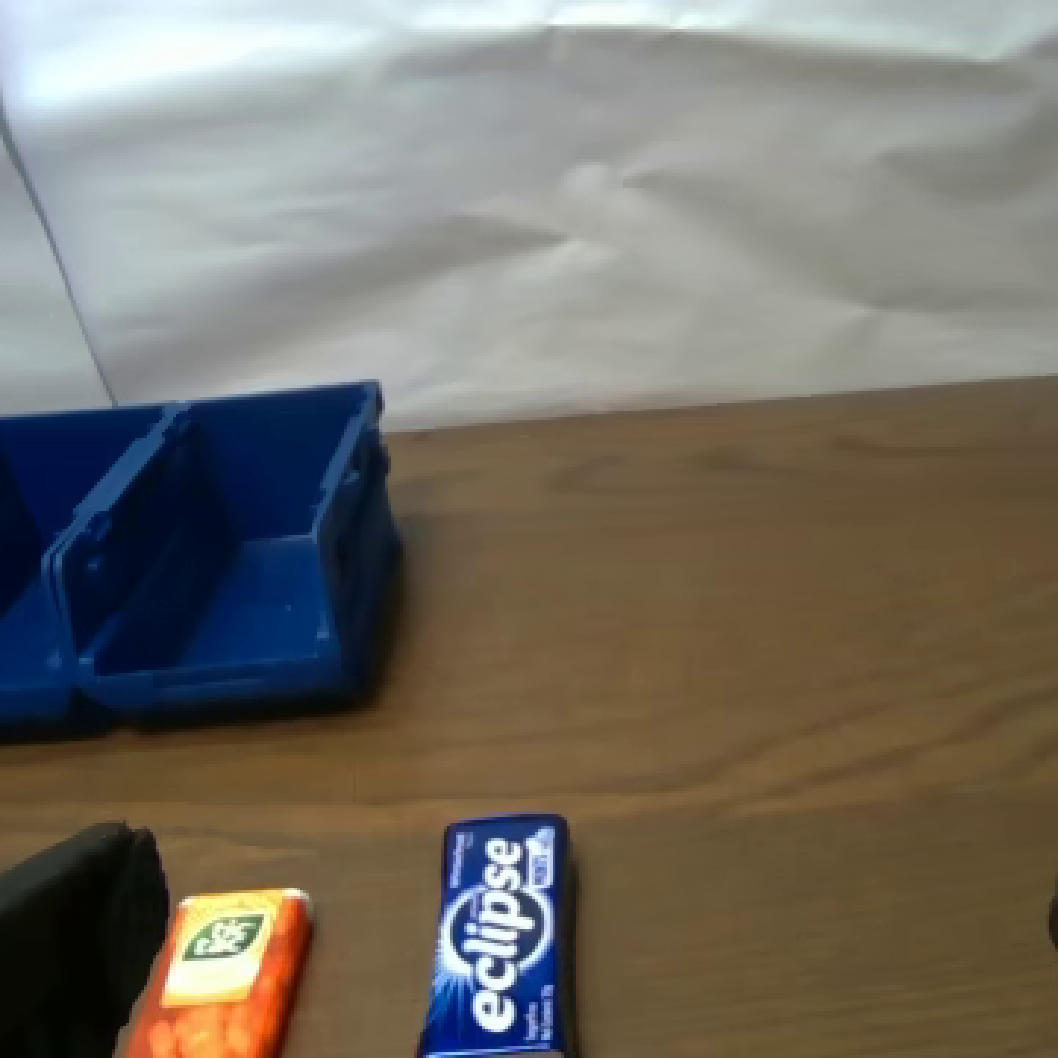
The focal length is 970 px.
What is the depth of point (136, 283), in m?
0.547
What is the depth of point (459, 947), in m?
0.256
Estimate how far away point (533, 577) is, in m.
0.457
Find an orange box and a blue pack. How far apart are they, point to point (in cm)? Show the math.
Orange box: pixel (227, 962), depth ≈ 26.6 cm
Blue pack: pixel (495, 936), depth ≈ 25.9 cm
Offset across the image ≈ 7.6 cm
Depth offset = 26.6 - 25.9 = 0.7 cm
Distance = √(offset across the image² + depth offset²) = √(7.6² + 0.7²) = 7.6 cm
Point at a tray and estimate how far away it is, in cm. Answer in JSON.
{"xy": [92, 574], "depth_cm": 35.8}
